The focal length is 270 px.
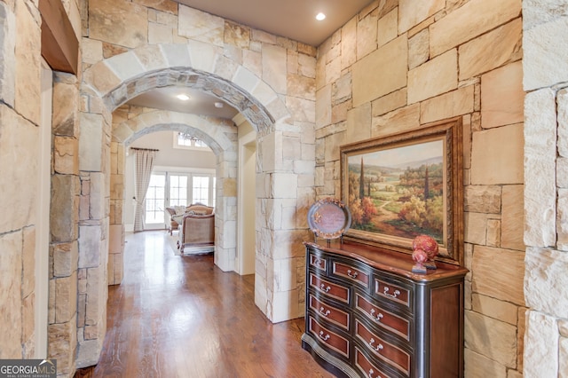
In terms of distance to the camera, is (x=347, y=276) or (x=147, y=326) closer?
(x=347, y=276)

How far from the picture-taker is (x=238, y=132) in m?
5.21

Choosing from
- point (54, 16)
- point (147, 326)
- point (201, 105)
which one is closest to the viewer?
point (54, 16)

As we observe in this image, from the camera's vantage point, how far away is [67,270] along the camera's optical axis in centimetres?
199

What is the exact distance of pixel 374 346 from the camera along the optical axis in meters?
1.83

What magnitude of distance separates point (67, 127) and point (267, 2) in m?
1.97

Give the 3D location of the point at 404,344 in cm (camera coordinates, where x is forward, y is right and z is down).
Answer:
(162, 73, 94)

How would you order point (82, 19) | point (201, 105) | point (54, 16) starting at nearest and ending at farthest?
point (54, 16), point (82, 19), point (201, 105)

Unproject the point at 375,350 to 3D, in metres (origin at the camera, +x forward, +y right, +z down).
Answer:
(1.81, 0.62, 1.09)

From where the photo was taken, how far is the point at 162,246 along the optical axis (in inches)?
278

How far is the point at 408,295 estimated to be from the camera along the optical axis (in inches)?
62.9

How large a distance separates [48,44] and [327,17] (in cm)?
228

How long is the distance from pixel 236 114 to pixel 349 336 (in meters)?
4.05

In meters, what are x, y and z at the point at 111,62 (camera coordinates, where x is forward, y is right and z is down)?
(2.31, -1.49, -1.09)

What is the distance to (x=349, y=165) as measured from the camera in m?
2.65

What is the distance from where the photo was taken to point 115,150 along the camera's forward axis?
14.2ft

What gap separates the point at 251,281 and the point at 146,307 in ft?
5.13

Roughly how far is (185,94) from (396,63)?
308 cm

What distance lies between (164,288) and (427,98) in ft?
13.4

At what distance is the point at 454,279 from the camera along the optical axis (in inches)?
64.8

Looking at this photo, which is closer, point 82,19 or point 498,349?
point 498,349

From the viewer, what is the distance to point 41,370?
1152 millimetres

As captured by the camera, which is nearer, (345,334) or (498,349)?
(498,349)
